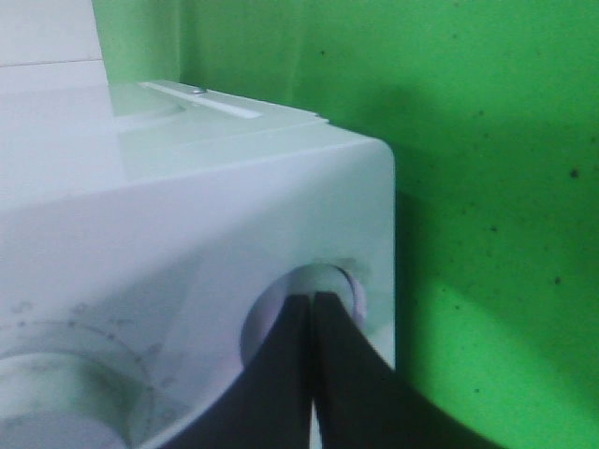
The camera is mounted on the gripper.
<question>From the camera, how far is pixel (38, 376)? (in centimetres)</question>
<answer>about 8.3 cm</answer>
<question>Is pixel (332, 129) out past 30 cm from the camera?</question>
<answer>no</answer>
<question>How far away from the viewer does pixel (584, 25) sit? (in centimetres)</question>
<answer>about 8.7 cm</answer>
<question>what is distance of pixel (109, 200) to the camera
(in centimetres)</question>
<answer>about 9.0 cm</answer>
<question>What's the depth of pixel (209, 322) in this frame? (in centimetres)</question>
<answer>about 10.5 cm</answer>
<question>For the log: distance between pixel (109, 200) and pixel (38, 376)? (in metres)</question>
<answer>about 0.033 m</answer>
